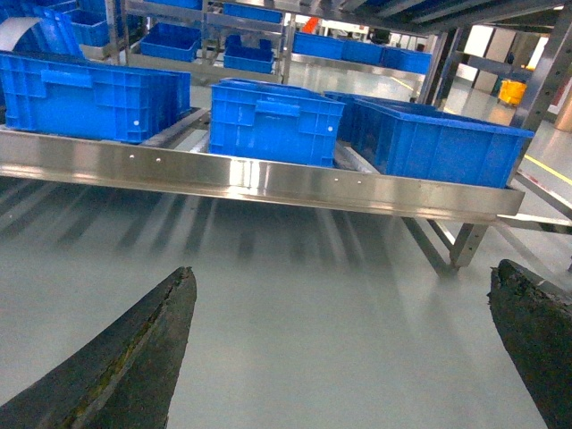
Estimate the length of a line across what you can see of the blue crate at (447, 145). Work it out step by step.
True size: about 45.6 cm
Edges: (360, 134), (517, 154)
Apparent size = sqrt((517 - 360)^2 + (154 - 134)^2) = 158 px
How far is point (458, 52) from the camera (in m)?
1.52
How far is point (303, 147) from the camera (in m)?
0.91
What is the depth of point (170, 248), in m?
1.10
